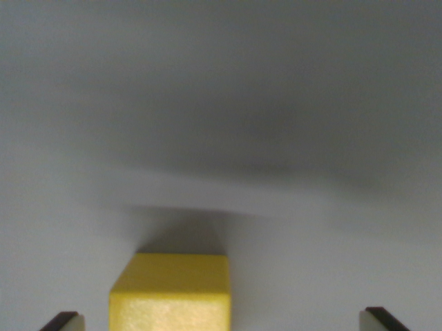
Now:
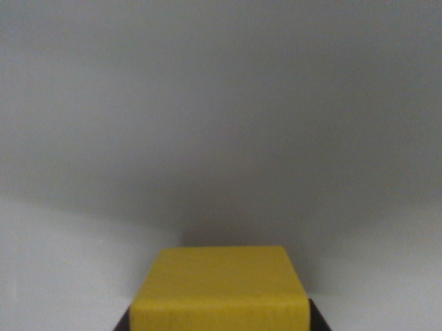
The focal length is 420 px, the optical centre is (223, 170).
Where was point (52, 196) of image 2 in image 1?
[27, 220]
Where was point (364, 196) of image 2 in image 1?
[270, 213]
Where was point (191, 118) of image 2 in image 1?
[133, 157]
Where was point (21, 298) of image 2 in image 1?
[6, 299]
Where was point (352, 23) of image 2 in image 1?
[253, 82]
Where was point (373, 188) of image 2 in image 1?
[277, 207]
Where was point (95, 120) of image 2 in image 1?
[59, 160]
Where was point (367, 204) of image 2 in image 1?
[273, 219]
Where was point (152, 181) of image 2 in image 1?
[104, 206]
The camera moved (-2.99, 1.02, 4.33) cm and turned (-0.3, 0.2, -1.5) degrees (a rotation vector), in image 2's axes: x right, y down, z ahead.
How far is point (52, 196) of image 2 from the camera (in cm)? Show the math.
Same point in image 1: (27, 220)
Lens distortion: small
Without the rotation = (27, 220) rotated by (0.3, -0.2, 1.5) degrees = (24, 213)
Shift in x = 24 − 52 = -28 px
Pixels from centre = 24 − 223 = -199 px
Depth = (focal length × move right − pixels from centre × move ahead) ÷ shift = (420 × (-2.99) − (-199) × 4.33) ÷ (-28) = (-1255.8 − (-861.67)) ÷ (-28) = -394.13 ÷ (-28) = 14.1 cm
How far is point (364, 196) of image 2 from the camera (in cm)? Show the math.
Same point in image 1: (270, 213)
Lens distortion: small
Without the rotation = (270, 213) rotated by (0.3, -0.2, 1.5) degrees = (267, 212)
Shift in x = 267 − 364 = -97 px
Pixels from centre = 267 − 223 = 44 px
Depth = (focal length × move right − pixels from centre × move ahead) ÷ shift = (420 × (-2.99) − 44 × 4.33) ÷ (-97) = (-1255.8 − 190.52) ÷ (-97) = -1446.32 ÷ (-97) = 14.9 cm
